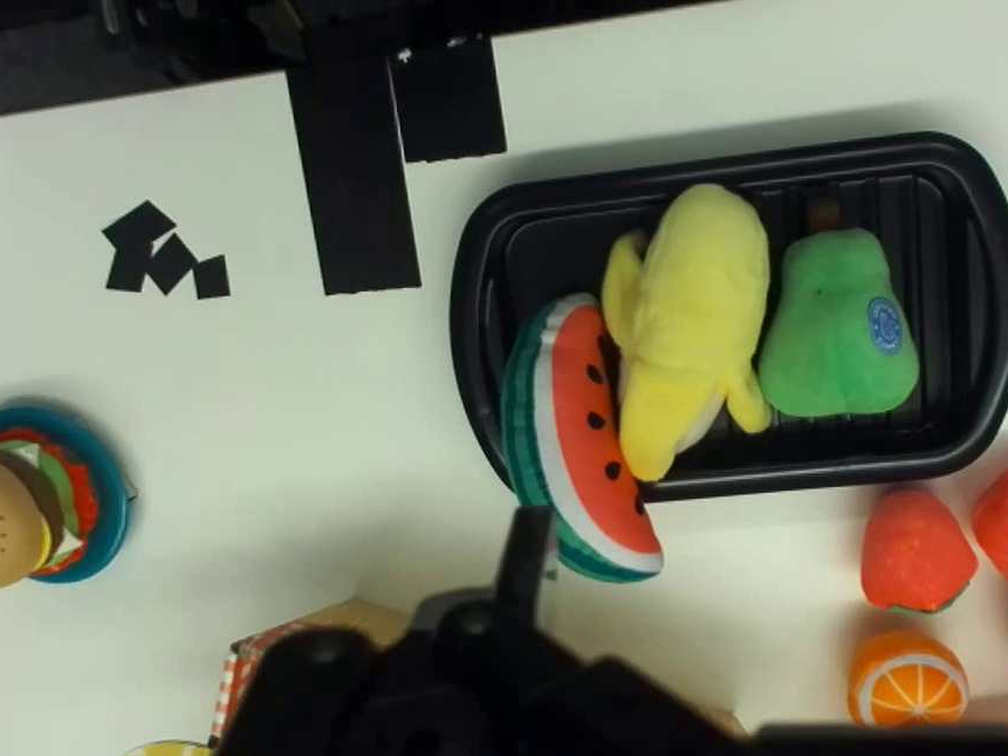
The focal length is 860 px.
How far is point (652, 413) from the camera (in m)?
0.367
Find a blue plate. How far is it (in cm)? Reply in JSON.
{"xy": [114, 502], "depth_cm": 45.8}
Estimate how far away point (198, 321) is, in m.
0.442
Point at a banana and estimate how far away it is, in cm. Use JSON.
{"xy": [701, 306], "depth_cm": 35.4}
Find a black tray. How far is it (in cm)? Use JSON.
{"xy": [945, 275], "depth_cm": 39.6}
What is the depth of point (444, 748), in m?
0.115
